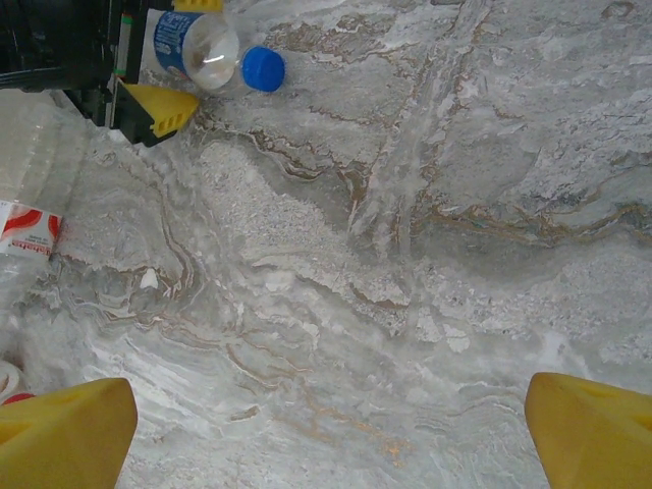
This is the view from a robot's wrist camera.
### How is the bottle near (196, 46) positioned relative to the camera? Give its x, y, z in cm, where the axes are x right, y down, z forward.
-10.2, -15.5, 30.7

